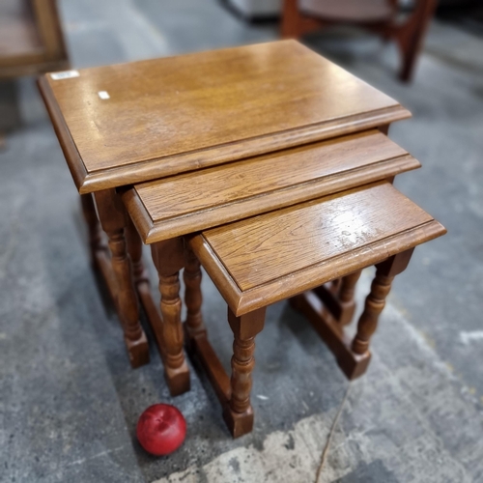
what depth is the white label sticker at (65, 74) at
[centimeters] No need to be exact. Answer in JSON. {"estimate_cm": 115}
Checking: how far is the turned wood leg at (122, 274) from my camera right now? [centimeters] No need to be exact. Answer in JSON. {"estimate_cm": 111}
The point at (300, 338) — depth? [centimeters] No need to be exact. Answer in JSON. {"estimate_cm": 133}
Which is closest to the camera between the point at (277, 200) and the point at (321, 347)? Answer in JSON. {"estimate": "point at (277, 200)"}
